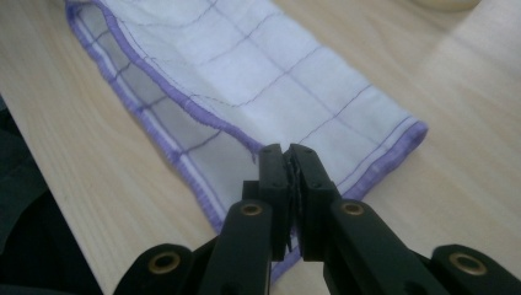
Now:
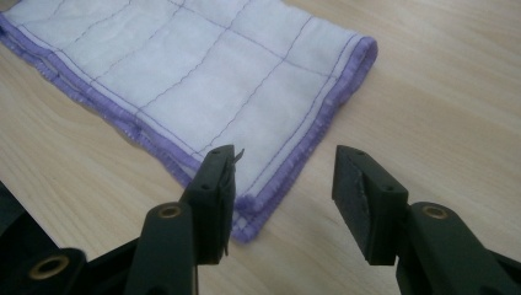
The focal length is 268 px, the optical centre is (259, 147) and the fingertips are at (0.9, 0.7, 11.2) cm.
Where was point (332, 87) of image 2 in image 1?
[381, 156]
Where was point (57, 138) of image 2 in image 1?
[101, 144]
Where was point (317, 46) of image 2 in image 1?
[372, 114]
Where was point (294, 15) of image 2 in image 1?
[354, 78]
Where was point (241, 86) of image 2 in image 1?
[288, 133]
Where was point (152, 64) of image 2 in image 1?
[209, 82]
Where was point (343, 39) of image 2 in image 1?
[399, 117]
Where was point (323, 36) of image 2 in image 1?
[380, 107]
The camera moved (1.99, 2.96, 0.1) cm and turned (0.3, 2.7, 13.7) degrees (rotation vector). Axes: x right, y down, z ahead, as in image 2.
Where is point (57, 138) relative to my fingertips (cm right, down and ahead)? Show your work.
Same point in image 1: (101, 144)
Lens distortion: small
Corrected for the turn = (101, 144) rotated by (-0.3, -2.7, -13.7) degrees = (88, 185)
Shift in y = 185 - 138 = 47 px
Pixels from centre = 185 - 147 = 38 px
Depth = (focal length * move down - pixels from centre * move ahead) / shift = (268 * 2.96 - 38 * 0.1) / 47 = (793.28 - 3.8) / 47 = 789.48 / 47 = 16.8 cm
Right of the camera ~ -12.9 cm
Down from the camera ~ -0.6 cm
From the fingertips = (right, down, depth) - fingertips = (-12.9, -0.6, 16.8) - (0.9, 0.7, 11.2) = (-13.8, -1.3, 5.6) cm
Between the fingers? no
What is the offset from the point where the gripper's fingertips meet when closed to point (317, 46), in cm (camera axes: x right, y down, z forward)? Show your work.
Same point in image 1: (372, 114)
Lens distortion: small
Corrected for the turn = (372, 114) rotated by (-0.3, -2.7, -13.7) degrees = (347, 92)
Shift in y = 92 - 46 = 46 px
Pixels from centre = 92 - 147 = -55 px
Depth = (focal length * move down - pixels from centre * move ahead) / shift = (268 * 2.96 - (-55) * 0.1) / 46 = (793.28 - (-5.5)) / 46 = 798.78 / 46 = 17.4 cm
Right of the camera = (x - centre x) * depth / focal length = (317 - 259) * 17.4 / 268 = 3.8 cm
Down from the camera = (y - centre y) * depth / focal length = (46 - 147) * 17.4 / 268 = -6.6 cm
From the fingertips = (right, down, depth) - fingertips = (3.8, -6.6, 17.4) - (0.9, 0.7, 11.2) = (2.9, -7.3, 6.2) cm
Between the fingers? no
